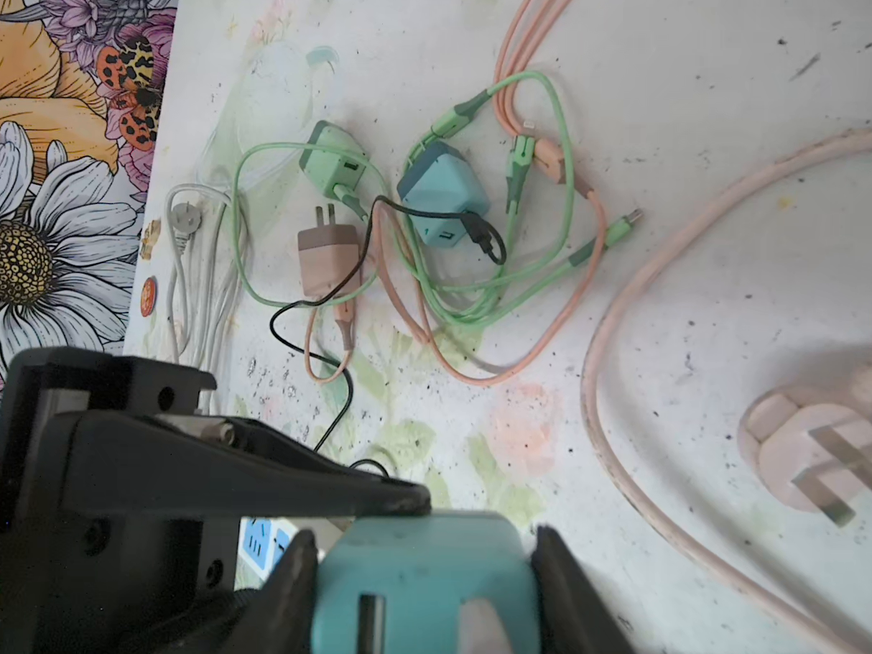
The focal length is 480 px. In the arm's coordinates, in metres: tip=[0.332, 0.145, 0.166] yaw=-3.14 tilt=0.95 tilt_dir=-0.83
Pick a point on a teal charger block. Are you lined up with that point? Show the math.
Teal charger block: pixel (404, 570)
Where the gripper would land if it went straight down: (669, 456)
Error right in the image ≈ 0.011 m (measured in the arm's xy plane; from this camera angle, the point appears left of the landing spot)
Error up in the image ≈ 0.004 m
Image right, in the arm's axes = (cos(yaw), sin(yaw)) = (cos(-3.14), sin(-3.14)) = (-1.000, -0.002)
Image up, in the arm's axes = (-sin(yaw), cos(yaw)) = (0.002, -1.000)
Move = error right · image right + error up · image up = 0.011 · (-1.000, -0.002) + 0.004 · (0.002, -1.000) = (-0.011, -0.004) m
Target = tip + move = (0.332, 0.145) + (-0.011, -0.004) = (0.321, 0.141) m
Length of the move = √((-0.011)² + (-0.004)²) = 0.012 m
Lined up (within 0.02 m)? 0.012 < 0.02, so yes
